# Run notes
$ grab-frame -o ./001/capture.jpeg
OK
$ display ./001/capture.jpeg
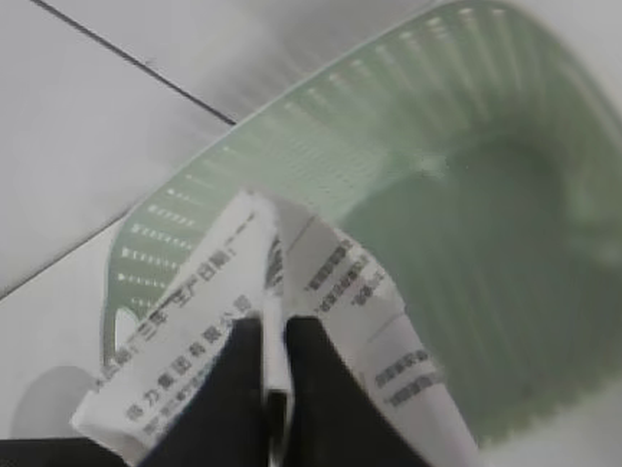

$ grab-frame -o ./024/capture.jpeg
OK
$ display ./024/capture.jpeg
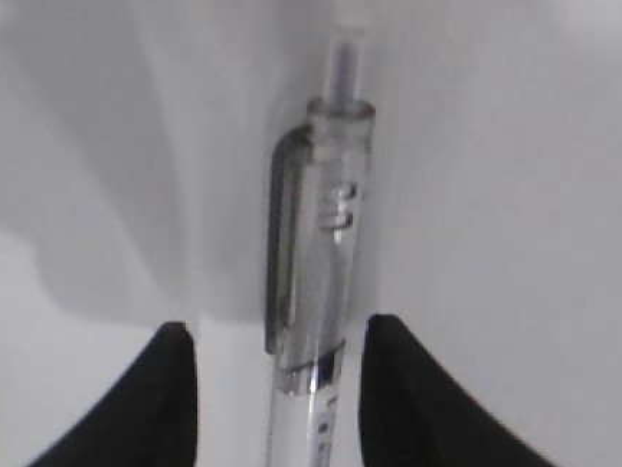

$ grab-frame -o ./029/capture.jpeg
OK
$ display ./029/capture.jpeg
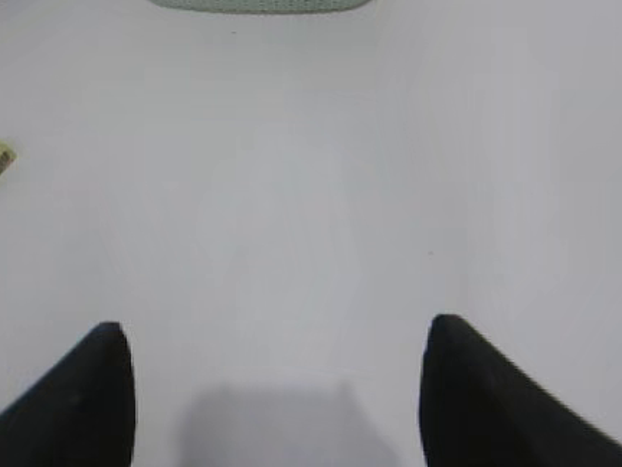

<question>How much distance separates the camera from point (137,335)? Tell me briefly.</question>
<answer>It's about 36.7 centimetres away.</answer>
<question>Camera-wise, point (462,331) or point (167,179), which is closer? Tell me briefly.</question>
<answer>Closer: point (462,331)</answer>
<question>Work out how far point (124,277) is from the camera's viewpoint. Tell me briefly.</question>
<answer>Approximately 38.7 centimetres.</answer>
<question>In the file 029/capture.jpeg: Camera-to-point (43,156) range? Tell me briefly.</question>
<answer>Maybe 43.8 centimetres.</answer>
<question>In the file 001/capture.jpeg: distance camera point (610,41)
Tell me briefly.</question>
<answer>The depth is 30.9 centimetres.</answer>
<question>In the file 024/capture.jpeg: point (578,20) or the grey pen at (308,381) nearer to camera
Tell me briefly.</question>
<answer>point (578,20)</answer>
